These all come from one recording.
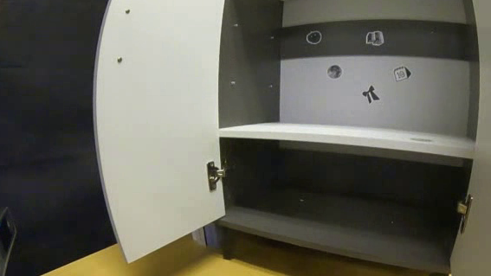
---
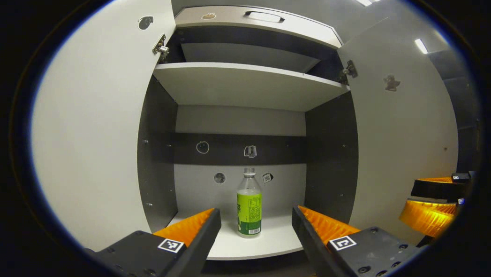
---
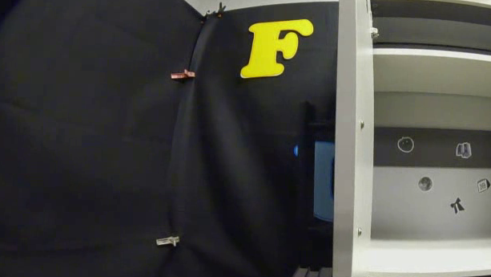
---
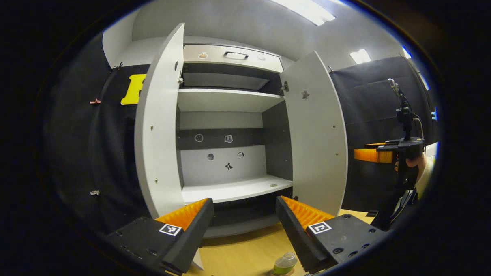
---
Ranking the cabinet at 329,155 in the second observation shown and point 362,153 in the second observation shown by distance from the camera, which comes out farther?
The cabinet at 329,155 in the second observation shown
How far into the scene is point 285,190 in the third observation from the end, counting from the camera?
0.534 m
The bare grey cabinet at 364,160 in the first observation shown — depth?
0.642 m
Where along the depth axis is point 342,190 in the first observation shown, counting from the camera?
0.690 m
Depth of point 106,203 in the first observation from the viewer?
0.391 m
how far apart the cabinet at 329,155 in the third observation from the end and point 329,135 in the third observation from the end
0.071 m
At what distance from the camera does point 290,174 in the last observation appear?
0.577 m
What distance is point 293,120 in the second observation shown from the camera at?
0.562 m
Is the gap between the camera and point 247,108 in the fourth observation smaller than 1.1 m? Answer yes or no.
Yes
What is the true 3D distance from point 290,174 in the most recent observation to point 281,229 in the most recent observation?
0.379 m
